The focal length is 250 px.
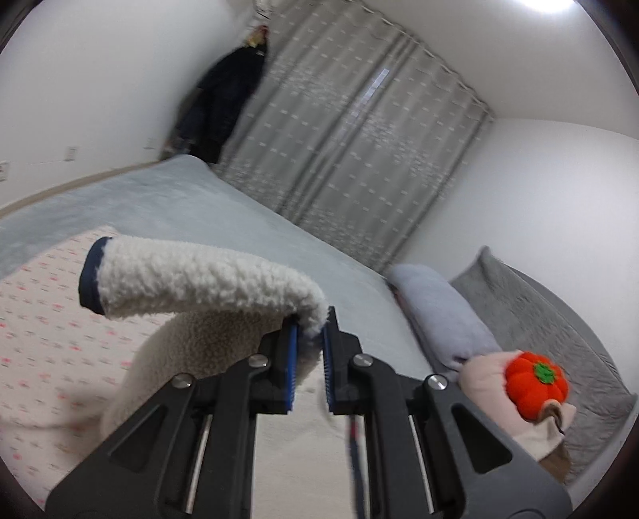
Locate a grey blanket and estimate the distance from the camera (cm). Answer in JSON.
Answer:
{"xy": [180, 196], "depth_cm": 81.1}

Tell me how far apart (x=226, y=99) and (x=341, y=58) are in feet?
3.360

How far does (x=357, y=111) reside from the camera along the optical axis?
180.7 centimetres

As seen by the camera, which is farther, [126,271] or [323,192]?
[323,192]

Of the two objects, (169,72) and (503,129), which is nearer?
(169,72)

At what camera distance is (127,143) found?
1.151m

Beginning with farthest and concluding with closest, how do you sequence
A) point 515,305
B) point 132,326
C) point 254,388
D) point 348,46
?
point 348,46
point 515,305
point 132,326
point 254,388

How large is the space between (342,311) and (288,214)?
1.463 meters

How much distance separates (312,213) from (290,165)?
1.543ft

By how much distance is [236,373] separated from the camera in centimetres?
7.0

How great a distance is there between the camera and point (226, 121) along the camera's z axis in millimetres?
1603

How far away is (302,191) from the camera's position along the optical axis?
6.782 feet

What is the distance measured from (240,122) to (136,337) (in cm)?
193.2

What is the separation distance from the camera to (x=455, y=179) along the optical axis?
2.133 metres

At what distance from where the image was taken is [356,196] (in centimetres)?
215.8

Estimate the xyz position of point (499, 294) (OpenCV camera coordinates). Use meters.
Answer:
(1.251, 0.263, 1.251)

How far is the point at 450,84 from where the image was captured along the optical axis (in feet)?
5.552

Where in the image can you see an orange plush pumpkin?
(535,383)

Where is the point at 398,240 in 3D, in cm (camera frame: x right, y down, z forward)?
(89.8, -14.0, 237.1)
